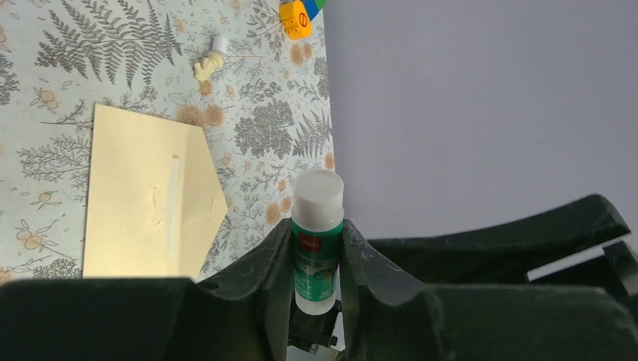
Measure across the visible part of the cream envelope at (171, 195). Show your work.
Physical size ≈ 15.3 cm
Opposite edges: (89, 190), (224, 199)
Apparent size = √((224 - 89)² + (199 - 190)²) = 135 px
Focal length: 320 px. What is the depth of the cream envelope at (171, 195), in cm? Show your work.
Distance from the camera = focal length · physical size / apparent size = 320 · 15.3 / 135 = 36.3 cm
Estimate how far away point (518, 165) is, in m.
0.595
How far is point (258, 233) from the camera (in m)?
0.549
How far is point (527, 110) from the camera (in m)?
0.568
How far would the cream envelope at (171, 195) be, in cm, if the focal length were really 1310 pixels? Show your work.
Distance from the camera = focal length · physical size / apparent size = 1310 · 15.3 / 135 = 148.5 cm
